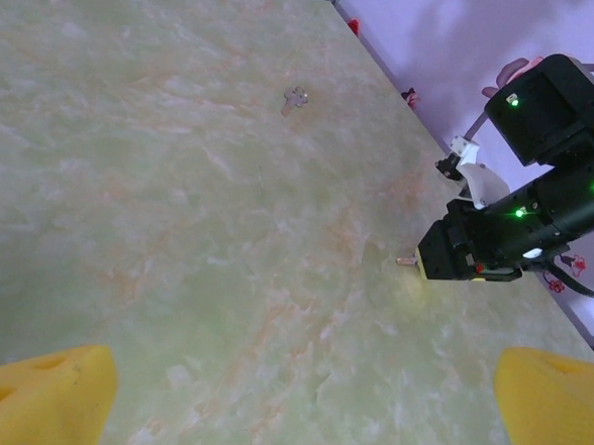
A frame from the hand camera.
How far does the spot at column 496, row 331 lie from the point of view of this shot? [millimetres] approximately 453 mm
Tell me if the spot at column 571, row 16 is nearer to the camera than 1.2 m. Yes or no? yes
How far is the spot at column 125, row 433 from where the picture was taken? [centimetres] approximately 22.3 cm
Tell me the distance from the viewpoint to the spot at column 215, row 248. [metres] approximately 0.315 m
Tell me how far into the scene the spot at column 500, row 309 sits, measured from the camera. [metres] approximately 0.481 m
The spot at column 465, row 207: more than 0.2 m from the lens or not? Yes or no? yes
